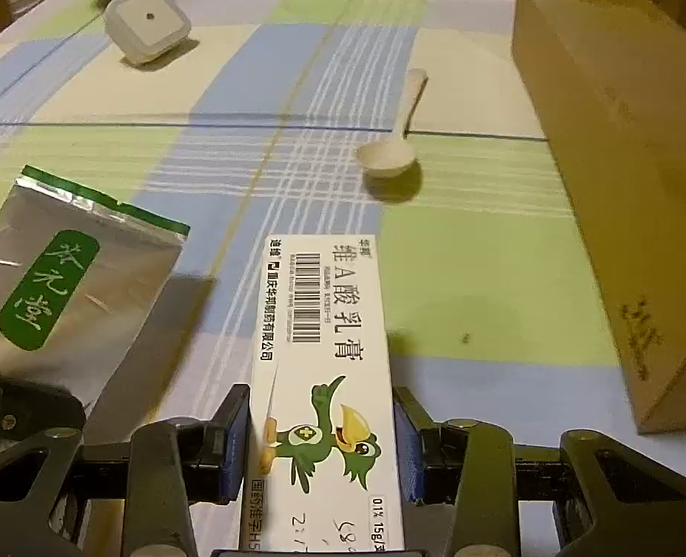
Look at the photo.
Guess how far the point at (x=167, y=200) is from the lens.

30.2cm

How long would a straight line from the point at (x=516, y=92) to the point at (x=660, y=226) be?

23.0cm

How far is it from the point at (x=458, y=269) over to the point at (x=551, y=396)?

7.8cm

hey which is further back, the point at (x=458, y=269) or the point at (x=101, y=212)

the point at (x=458, y=269)

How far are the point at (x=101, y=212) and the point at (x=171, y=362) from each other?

6.9cm

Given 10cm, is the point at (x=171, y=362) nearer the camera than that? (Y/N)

N

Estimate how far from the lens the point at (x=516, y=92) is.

37.3cm

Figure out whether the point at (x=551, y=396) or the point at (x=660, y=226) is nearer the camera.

the point at (x=660, y=226)

